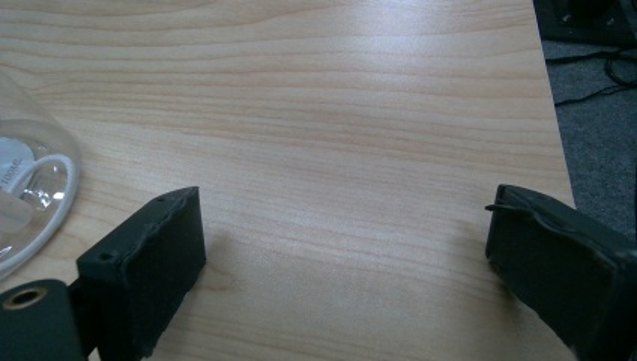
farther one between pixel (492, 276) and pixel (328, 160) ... Pixel (328, 160)
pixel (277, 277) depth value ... 0.10 m
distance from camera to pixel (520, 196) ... 0.08 m
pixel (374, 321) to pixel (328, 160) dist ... 0.05 m
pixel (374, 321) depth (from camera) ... 0.09 m
